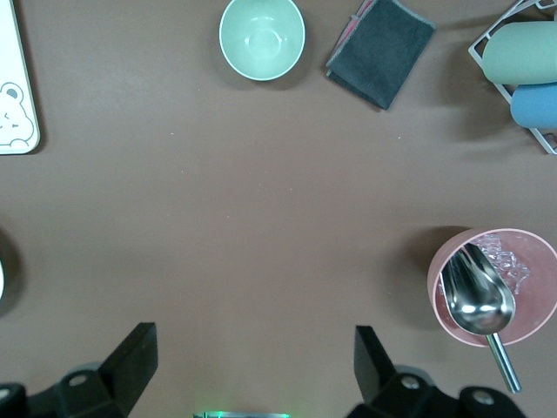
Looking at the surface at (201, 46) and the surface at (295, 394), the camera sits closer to the surface at (201, 46).
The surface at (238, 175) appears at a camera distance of 22.1 in.
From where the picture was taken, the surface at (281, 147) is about 21.7 in away.
